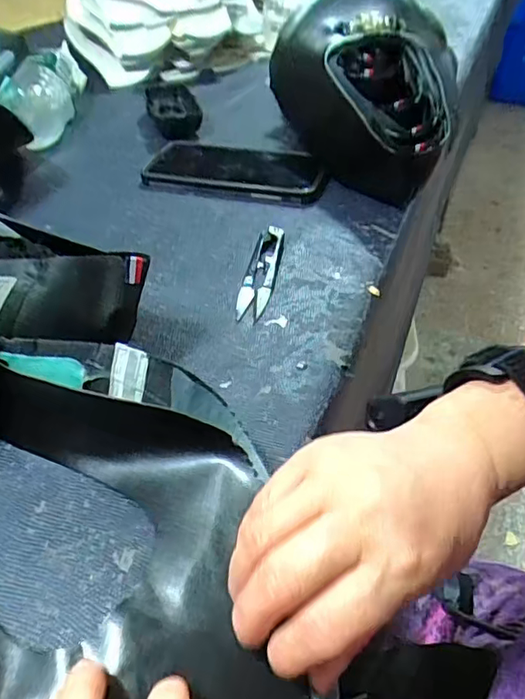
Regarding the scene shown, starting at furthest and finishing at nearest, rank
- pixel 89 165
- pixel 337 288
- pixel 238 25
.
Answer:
1. pixel 238 25
2. pixel 89 165
3. pixel 337 288

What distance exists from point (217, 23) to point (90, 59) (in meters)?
0.185

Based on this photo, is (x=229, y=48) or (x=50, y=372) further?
(x=229, y=48)

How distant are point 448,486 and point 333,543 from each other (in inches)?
2.03

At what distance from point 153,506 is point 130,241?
0.831 ft

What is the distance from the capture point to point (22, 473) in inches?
11.05

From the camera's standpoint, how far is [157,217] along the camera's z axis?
1.553 ft

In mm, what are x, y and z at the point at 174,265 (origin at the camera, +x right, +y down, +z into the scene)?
(-67, -63, 417)

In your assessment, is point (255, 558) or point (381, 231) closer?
point (255, 558)

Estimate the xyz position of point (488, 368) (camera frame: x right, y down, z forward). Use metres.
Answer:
(0.102, 0.009, 0.249)

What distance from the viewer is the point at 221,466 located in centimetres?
25.5

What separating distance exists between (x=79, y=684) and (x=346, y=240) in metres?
0.342

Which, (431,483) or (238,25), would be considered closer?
(431,483)

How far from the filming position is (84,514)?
0.263 metres

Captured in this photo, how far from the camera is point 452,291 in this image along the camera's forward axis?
1.546 m

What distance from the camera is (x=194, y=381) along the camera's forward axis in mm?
259

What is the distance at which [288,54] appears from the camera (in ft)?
1.880

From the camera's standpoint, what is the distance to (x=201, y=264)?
416 millimetres

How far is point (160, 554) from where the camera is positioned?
0.784 feet

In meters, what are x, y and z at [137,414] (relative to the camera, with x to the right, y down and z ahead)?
(-0.056, 0.030, 0.251)

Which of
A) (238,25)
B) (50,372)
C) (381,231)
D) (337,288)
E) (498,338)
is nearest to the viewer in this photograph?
(50,372)

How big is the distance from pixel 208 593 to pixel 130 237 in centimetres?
30.6

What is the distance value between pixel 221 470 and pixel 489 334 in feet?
4.592
